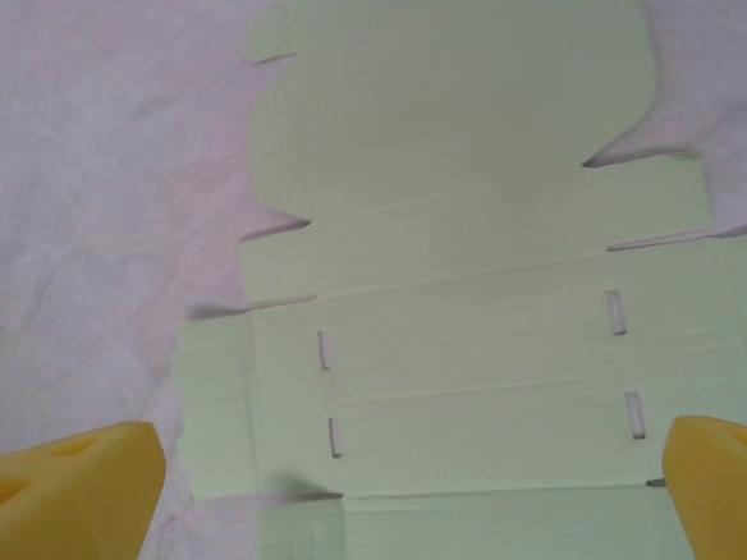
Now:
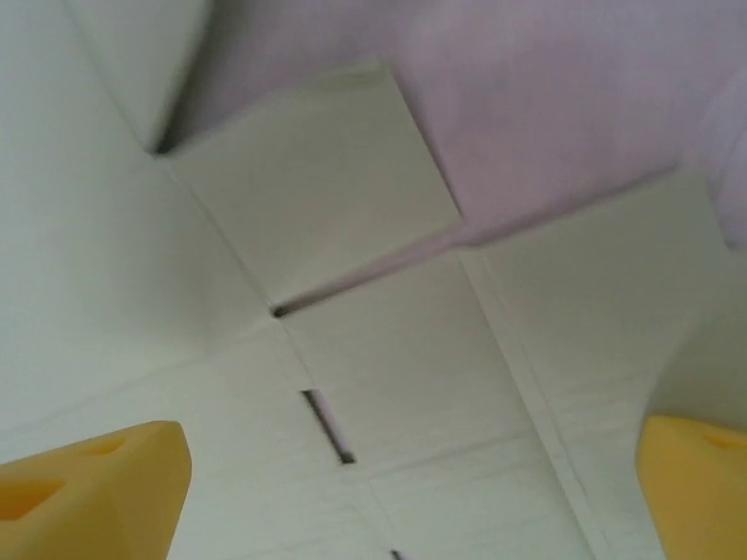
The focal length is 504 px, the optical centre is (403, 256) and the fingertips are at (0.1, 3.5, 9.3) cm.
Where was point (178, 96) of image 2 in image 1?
[603, 148]
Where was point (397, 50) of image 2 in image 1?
[705, 155]
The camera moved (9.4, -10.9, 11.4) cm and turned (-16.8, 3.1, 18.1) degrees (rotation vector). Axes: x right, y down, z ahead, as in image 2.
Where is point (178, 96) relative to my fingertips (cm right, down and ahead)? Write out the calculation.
In image 1: (603, 148)
Lens distortion: small
Corrected for the turn = (603, 148) rotated by (16.8, -3.1, -18.1) degrees = (524, -79)
Parallax in x = 524 - 178 = 346 px
Pixels from centre = 524 - 403 = 121 px
Depth = (focal length * move right - pixels from centre * move ahead) / parallax = (504 * 9.4 - 121 * 11.4) / 346 = (4737.6 - 1379.4) / 346 = 3358.2 / 346 = 9.7 cm
Right of the camera = (x - centre x) * depth / focal length = (178 - 403) * 9.7 / 504 = -4.3 cm
Down from the camera = (y - centre y) * depth / focal length = (96 - 256) * 9.7 / 504 = -3.1 cm
Offset = (right, down, depth) - fingertips = (-4.3, -3.1, 9.7) - (0.1, 3.5, 9.3) = (-4.4, -6.6, 0.4) cm
Between the fingers? no
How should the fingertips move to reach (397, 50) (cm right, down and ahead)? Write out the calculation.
In image 1: (705, 155)
Lens distortion: small
Corrected for the turn = (705, 155) rotated by (16.8, -3.1, -18.1) degrees = (633, -105)
Parallax in x = 633 - 397 = 236 px
Pixels from centre = 633 - 403 = 230 px
Depth = (focal length * move right - pixels from centre * move ahead) / parallax = (504 * 9.4 - 230 * 11.4) / 236 = (4737.6 - 2622) / 236 = 2115.6 / 236 = 9.0 cm
Right of the camera = (x - centre x) * depth / focal length = (397 - 403) * 9.0 / 504 = -0.1 cm
Down from the camera = (y - centre y) * depth / focal length = (50 - 256) * 9.0 / 504 = -3.7 cm
Offset = (right, down, depth) - fingertips = (-0.1, -3.7, 9.0) - (0.1, 3.5, 9.3) = (-0.2, -7.2, -0.3) cm
Between the fingers? no
